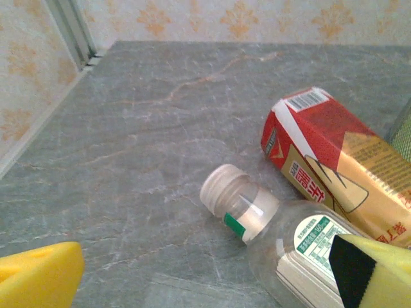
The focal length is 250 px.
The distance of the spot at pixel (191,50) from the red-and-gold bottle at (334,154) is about 0.314 metres.
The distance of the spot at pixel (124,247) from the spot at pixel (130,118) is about 0.164 metres.
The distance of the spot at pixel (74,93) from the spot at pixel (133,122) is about 0.118 metres.
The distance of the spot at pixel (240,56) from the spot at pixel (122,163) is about 0.251 metres.
